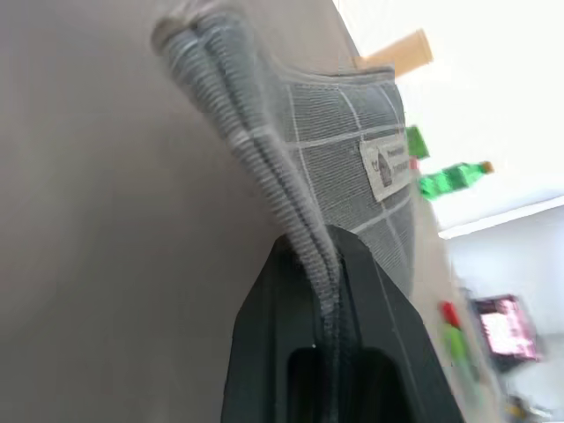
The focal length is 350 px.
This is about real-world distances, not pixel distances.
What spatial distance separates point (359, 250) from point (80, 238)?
65mm

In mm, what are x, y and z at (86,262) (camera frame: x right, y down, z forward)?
(-47, 12, 81)

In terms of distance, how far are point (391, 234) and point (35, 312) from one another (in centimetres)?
12.5

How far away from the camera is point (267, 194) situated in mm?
64

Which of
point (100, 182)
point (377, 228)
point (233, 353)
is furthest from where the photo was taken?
point (377, 228)

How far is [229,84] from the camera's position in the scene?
0.063 metres

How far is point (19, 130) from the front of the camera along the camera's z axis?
80 mm

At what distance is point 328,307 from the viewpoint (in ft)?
0.215

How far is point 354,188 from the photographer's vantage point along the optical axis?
5.33 inches

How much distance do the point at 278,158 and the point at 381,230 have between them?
0.090 m

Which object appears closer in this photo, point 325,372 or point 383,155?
point 325,372

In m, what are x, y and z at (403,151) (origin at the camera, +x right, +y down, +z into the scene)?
(0.062, -0.032, 0.182)

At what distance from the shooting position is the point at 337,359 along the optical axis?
61 millimetres

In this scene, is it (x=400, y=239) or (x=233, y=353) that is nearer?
(x=233, y=353)

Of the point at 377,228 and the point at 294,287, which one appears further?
the point at 377,228

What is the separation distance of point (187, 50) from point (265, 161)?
2.4 cm

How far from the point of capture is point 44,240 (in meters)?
0.076

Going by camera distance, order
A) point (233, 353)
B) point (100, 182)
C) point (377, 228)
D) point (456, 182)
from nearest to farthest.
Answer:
point (233, 353) < point (100, 182) < point (377, 228) < point (456, 182)

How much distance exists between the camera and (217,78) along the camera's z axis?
0.062 meters

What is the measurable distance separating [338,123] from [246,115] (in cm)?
8.1

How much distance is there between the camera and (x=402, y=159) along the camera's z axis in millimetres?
178

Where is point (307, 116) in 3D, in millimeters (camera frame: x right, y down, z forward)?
(8, -34, 123)
